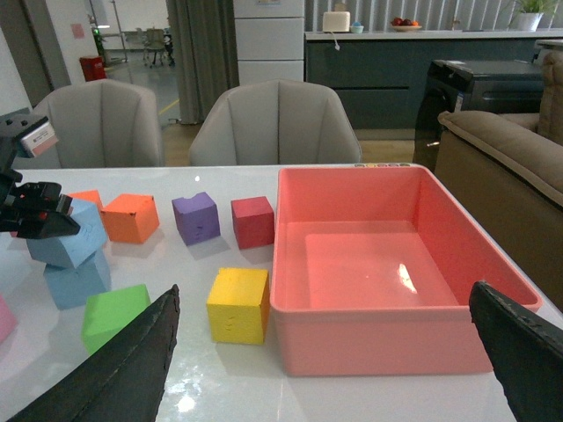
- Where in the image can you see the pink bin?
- (x=369, y=338)
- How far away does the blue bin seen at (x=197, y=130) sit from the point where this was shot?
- There isn't a blue bin in this view.
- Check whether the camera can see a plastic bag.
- nope
